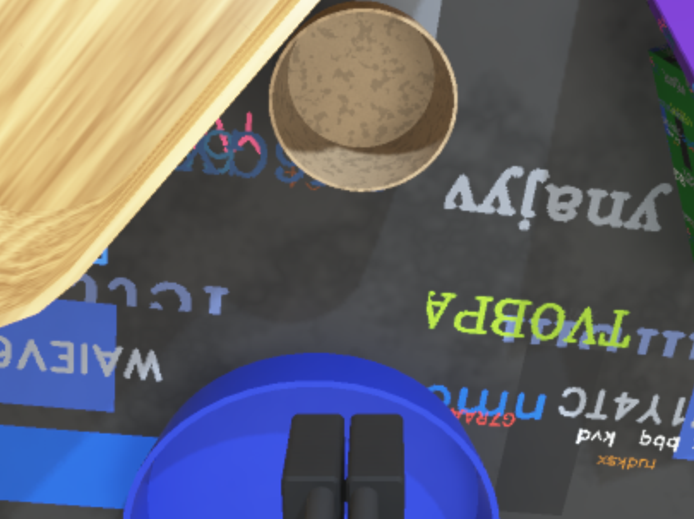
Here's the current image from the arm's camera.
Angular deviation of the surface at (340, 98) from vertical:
90°
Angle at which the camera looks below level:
64°
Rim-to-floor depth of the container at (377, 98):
3.0 centimeters
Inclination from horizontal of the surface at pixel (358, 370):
80°
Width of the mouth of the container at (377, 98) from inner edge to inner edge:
5.0 centimeters
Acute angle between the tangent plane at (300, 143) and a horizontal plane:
85°
